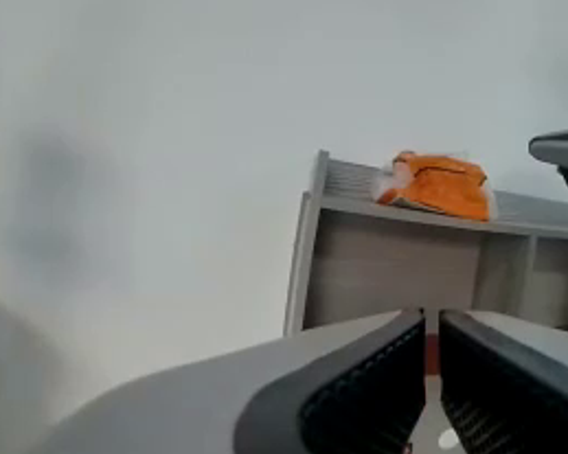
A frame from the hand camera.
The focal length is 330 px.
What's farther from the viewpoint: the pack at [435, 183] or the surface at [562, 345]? The pack at [435, 183]
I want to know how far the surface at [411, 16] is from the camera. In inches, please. ~18.2in
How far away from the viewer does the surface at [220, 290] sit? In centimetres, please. ~53.4cm
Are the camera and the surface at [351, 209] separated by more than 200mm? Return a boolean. True
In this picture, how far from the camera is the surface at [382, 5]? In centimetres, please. ~46.1cm
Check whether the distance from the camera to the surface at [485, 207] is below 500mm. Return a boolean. True
